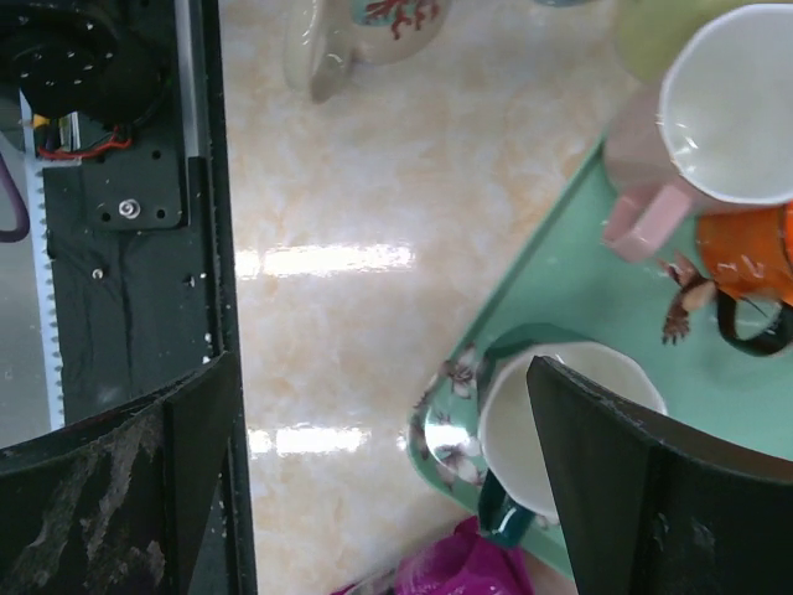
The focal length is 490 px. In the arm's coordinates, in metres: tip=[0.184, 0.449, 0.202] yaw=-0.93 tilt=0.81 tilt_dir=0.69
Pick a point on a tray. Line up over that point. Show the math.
Tray: at (565, 282)
Spot straight below the gripper: (402, 314)
Offset right in the picture ≈ 0.109 m
Offset up in the picture ≈ 0.024 m
Picture right, in the arm's axes = (cos(yaw), sin(yaw)) = (cos(-0.93), sin(-0.93)) = (0.598, -0.802)
Picture up, in the arm's axes = (-sin(yaw), cos(yaw)) = (0.802, 0.598)
Move = offset right × picture right + offset up × picture up = 0.109 × (0.598, -0.802) + 0.024 × (0.802, 0.598) = (0.084, -0.073) m
Target = tip + move = (0.184, 0.449) + (0.084, -0.073) = (0.268, 0.376) m
Distance to move = √(0.084² + (-0.073)²) = 0.111 m
Already lined up (within 0.02 m)? 0.111 ≥ 0.02, so no
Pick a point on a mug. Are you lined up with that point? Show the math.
Mug: at (331, 34)
Spot straight below the gripper: (402, 314)
Offset right in the picture ≈ -0.038 m
Offset up in the picture ≈ 0.159 m
Picture right, in the arm's axes = (cos(yaw), sin(yaw)) = (cos(-0.93), sin(-0.93)) = (0.598, -0.802)
Picture up, in the arm's axes = (-sin(yaw), cos(yaw)) = (0.802, 0.598)
Move = offset right × picture right + offset up × picture up = -0.038 × (0.598, -0.802) + 0.159 × (0.802, 0.598) = (0.105, 0.126) m
Target = tip + move = (0.184, 0.449) + (0.105, 0.126) = (0.289, 0.575) m
Distance to move = √(0.105² + 0.126²) = 0.164 m
Lined up (within 0.02 m)? 0.164 ≥ 0.02, so no
